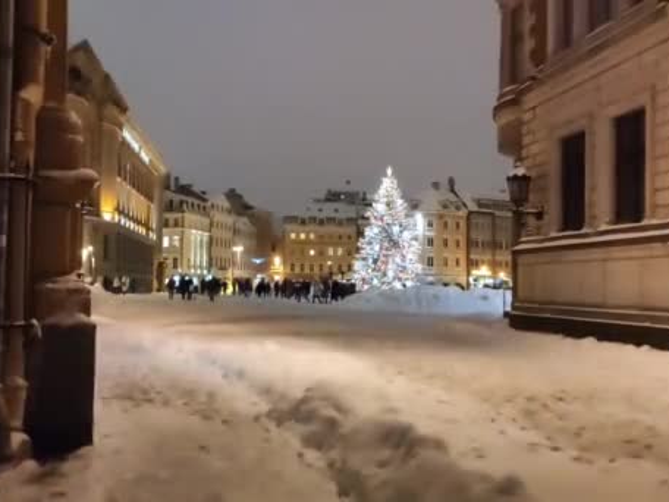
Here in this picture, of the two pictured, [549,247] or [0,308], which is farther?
[549,247]

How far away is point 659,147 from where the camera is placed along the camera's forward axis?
16.4 metres

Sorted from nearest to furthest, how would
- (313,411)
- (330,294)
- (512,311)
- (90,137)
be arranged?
(313,411) → (512,311) → (330,294) → (90,137)

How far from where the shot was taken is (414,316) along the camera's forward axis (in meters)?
31.5

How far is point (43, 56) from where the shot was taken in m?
6.71

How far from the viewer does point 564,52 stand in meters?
20.5

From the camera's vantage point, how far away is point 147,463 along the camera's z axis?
6.48 metres

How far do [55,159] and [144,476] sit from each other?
2596 mm

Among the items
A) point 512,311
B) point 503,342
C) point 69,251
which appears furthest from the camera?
point 512,311

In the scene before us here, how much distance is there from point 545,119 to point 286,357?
11.3 metres

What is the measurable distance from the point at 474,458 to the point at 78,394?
3.11 m

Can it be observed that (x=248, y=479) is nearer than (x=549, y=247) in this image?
Yes

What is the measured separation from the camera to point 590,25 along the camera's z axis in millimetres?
19978

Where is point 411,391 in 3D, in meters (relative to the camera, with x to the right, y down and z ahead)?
(0.92, 1.67, 9.95)

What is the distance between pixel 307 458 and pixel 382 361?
6446 millimetres

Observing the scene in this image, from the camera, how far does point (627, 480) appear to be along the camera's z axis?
237 inches

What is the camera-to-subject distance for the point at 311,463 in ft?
22.8

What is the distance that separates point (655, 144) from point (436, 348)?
596 centimetres

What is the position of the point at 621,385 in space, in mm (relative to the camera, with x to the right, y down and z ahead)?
(3838, 1797, 11097)

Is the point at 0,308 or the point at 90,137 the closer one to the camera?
the point at 0,308

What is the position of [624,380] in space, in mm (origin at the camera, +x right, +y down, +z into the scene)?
(4028, 1806, 11528)

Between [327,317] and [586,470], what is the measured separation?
73.8 feet

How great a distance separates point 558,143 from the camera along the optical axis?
2104 cm
